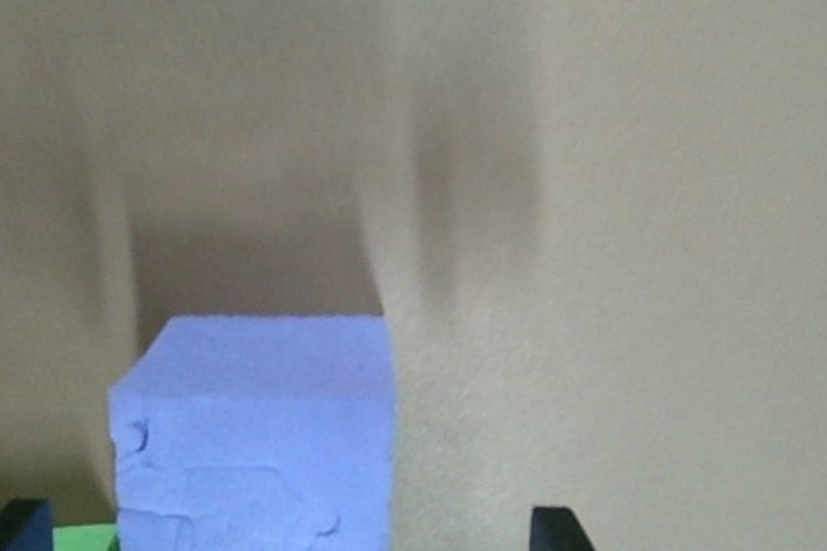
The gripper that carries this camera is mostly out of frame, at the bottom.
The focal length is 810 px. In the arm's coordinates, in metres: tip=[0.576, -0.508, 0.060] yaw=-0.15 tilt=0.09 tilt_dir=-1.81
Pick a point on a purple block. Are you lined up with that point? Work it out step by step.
Purple block: pixel (250, 422)
Spot straight below the gripper: (292, 548)
Error right in the picture ≈ -0.007 m
Error up in the picture ≈ 0.028 m
Picture right, in the arm's axes = (cos(yaw), sin(yaw)) = (cos(-0.15), sin(-0.15)) = (0.989, -0.149)
Picture up, in the arm's axes = (-sin(yaw), cos(yaw)) = (0.149, 0.989)
Move = error right × picture right + error up × picture up = -0.007 × (0.989, -0.149) + 0.028 × (0.149, 0.989) = (-0.003, 0.029) m
Target = tip + move = (0.576, -0.508) + (-0.003, 0.029) = (0.573, -0.479) m
Length of the move = √((-0.003)² + 0.029²) = 0.029 m
Lined up (within 0.02 m)? 0.029 ≥ 0.02, so no
